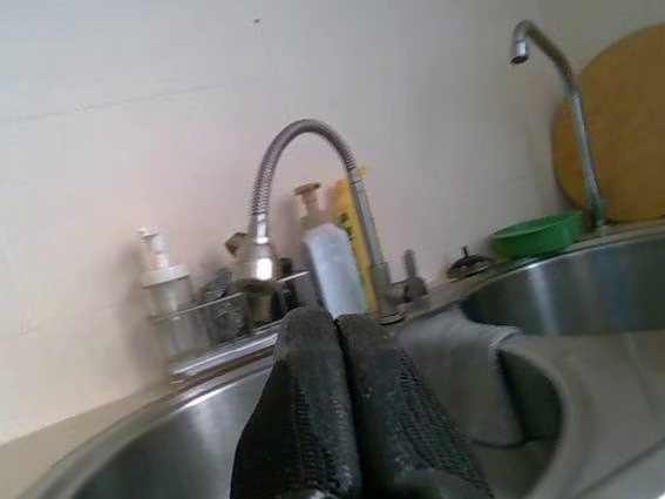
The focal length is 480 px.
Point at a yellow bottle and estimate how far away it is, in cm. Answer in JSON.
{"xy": [343, 214], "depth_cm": 64.8}
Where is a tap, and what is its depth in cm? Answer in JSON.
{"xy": [526, 29], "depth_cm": 64.8}
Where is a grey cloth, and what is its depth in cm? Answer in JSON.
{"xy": [455, 355], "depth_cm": 44.9}
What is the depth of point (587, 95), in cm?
81.3
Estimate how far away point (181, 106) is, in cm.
60.2
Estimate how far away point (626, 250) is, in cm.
64.3
